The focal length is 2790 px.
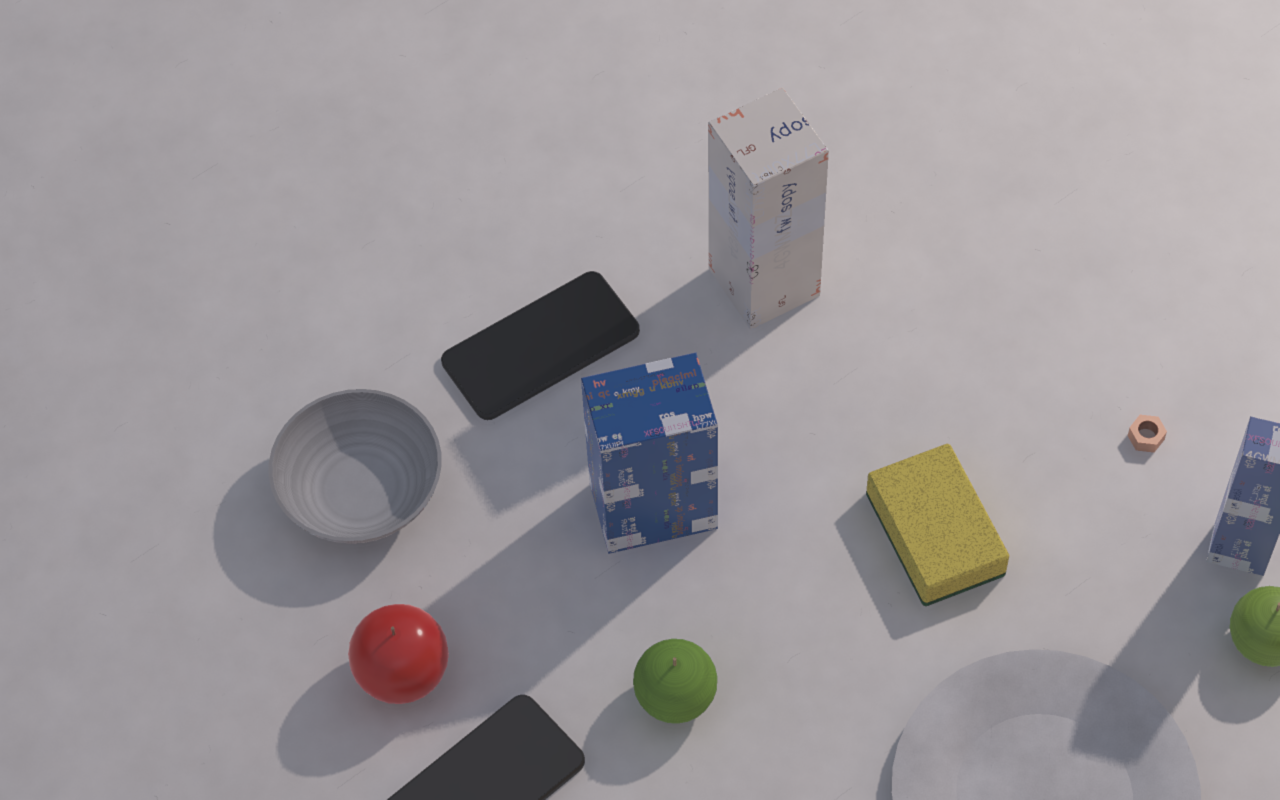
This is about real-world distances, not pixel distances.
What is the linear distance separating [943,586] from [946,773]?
0.147 metres

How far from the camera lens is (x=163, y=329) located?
2299mm

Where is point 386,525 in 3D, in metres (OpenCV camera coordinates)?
(-0.199, 0.099, 2.191)

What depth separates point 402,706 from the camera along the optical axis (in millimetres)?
2124

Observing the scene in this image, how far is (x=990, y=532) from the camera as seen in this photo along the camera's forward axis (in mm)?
2149

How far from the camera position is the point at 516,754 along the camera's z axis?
209.3 centimetres

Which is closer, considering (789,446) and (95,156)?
(789,446)

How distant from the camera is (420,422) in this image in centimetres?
220.7

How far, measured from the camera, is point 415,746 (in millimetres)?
2107

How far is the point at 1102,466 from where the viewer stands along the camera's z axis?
2214 mm

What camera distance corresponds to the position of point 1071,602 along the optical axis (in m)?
2.155

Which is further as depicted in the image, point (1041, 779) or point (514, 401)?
point (514, 401)

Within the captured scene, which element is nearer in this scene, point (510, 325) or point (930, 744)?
point (930, 744)

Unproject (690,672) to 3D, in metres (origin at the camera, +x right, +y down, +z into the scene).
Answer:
(0.037, 0.202, 2.070)

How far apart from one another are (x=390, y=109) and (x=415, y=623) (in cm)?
52.8

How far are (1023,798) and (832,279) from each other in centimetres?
47.8

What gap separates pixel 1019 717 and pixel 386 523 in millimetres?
514
